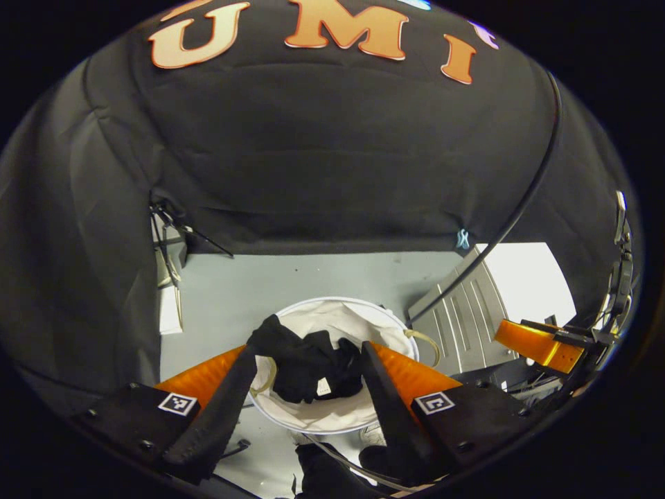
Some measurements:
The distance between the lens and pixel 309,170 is 0.744 m.
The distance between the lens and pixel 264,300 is 0.942 m.
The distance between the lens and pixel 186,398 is 0.059 m.
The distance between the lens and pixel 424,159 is 0.697 m.
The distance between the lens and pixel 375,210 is 0.913 m.
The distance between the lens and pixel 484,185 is 0.764 m.
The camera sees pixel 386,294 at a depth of 1.046 m.
